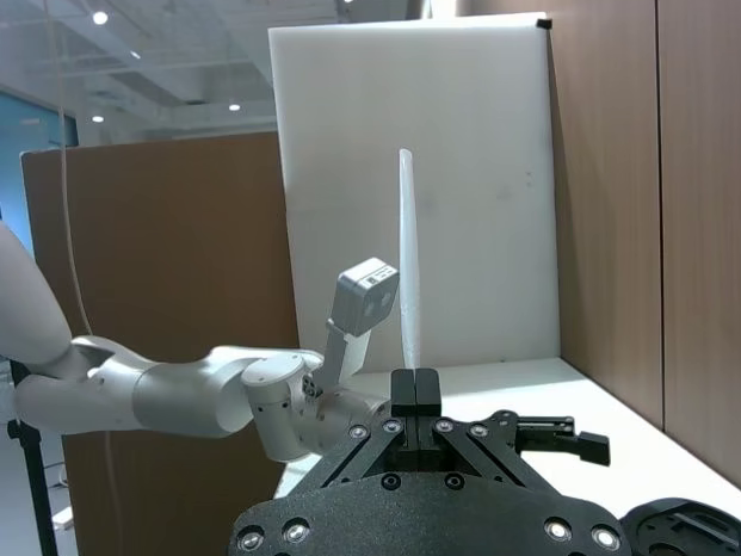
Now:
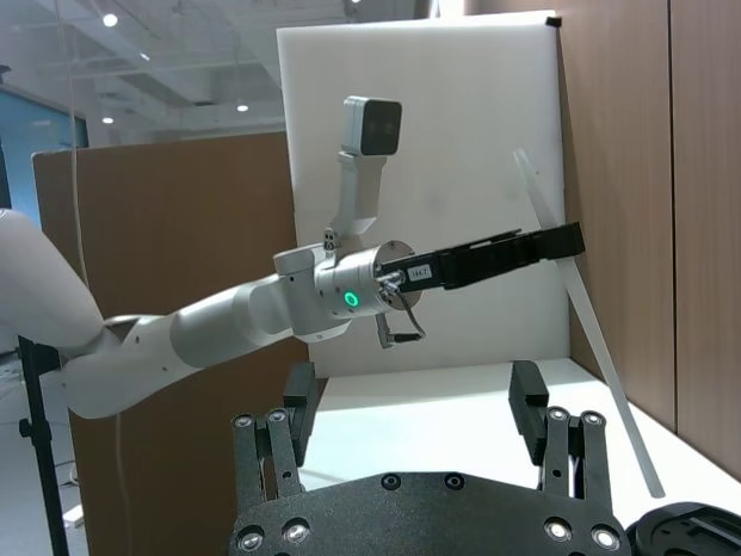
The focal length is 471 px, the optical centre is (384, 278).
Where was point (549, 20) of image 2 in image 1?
[540, 22]
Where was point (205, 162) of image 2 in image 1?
[197, 162]
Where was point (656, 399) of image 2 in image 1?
[644, 395]
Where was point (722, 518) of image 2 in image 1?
[705, 513]
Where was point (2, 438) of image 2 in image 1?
out of view
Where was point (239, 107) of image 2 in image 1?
[231, 107]
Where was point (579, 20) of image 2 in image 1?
[569, 23]
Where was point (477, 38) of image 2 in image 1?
[469, 40]
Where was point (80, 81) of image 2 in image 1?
[70, 79]
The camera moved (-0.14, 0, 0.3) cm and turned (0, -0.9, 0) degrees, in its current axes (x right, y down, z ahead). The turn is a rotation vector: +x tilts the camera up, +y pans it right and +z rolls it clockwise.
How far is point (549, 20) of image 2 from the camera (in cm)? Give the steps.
In image 1: (540, 22)
Lens distortion: small
Corrected for the turn = (540, 22) rotated by (0, 0.9, 0) degrees = (548, 21)
Disparity in x = 548 - 549 = -1 px, too small to triangulate
Depth by eye ≈ 85.2 cm
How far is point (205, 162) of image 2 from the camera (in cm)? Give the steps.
In image 1: (197, 162)
Lens distortion: small
Corrected for the turn = (197, 162) rotated by (0, 0.9, 0) degrees = (206, 163)
Disparity in x = 206 - 205 = 1 px, too small to triangulate
Depth by eye ≈ 87.3 cm
